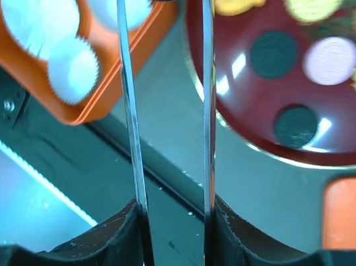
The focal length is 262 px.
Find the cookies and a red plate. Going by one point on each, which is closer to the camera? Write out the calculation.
Cookies: pixel (331, 60), depth: about 25.5 cm
Red plate: pixel (251, 133), depth: about 29.8 cm
Comparison: 25.5 < 29.8
Closer to the camera: cookies
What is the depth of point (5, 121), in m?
0.384
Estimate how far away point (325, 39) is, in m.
0.252
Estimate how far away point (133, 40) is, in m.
0.255
